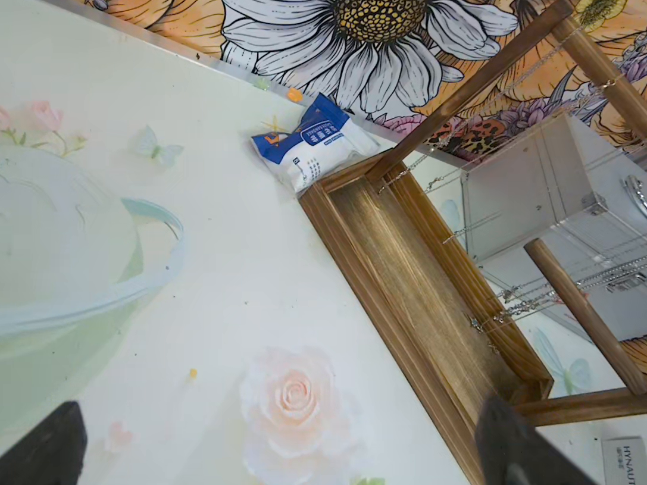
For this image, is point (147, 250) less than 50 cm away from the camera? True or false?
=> true
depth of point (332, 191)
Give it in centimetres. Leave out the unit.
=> 46.0
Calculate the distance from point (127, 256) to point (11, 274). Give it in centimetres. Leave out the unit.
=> 7.6
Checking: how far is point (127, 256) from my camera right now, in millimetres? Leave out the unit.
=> 304
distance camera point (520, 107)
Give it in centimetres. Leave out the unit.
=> 60.5
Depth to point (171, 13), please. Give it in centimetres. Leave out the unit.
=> 41.6
